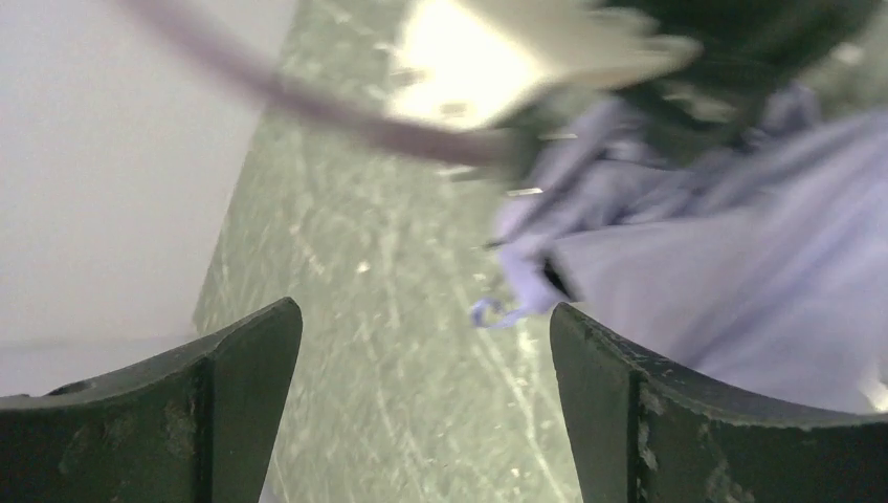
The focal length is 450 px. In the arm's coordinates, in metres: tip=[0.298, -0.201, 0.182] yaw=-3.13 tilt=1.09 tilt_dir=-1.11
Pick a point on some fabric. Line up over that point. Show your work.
Fabric: pixel (719, 257)
Where the gripper would land: (611, 292)
Gap right in the picture ≈ 0.070 m
Gap up in the picture ≈ 0.018 m
Picture right, in the arm's axes = (cos(yaw), sin(yaw)) = (cos(-3.13), sin(-3.13)) = (-1.000, -0.012)
Picture up, in the arm's axes = (-sin(yaw), cos(yaw)) = (0.012, -1.000)
Move = gap right × picture right + gap up × picture up = 0.070 × (-1.000, -0.012) + 0.018 × (0.012, -1.000) = (-0.070, -0.019) m
New position = tip + move = (0.298, -0.201) + (-0.070, -0.019) = (0.228, -0.220) m
Distance to move = √((-0.070)² + (-0.019)²) = 0.073 m
Lined up before the move (within 0.02 m)? 0.073 ≥ 0.02, so no
